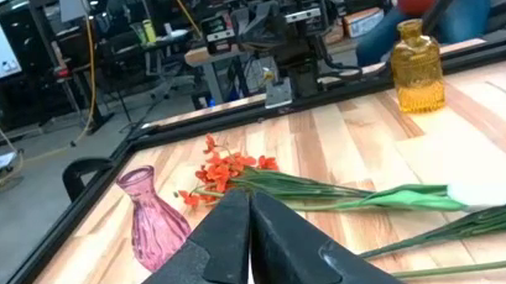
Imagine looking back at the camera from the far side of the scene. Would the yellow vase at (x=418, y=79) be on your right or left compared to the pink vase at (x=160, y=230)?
left
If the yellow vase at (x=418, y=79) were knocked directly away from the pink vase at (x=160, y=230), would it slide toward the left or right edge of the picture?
right
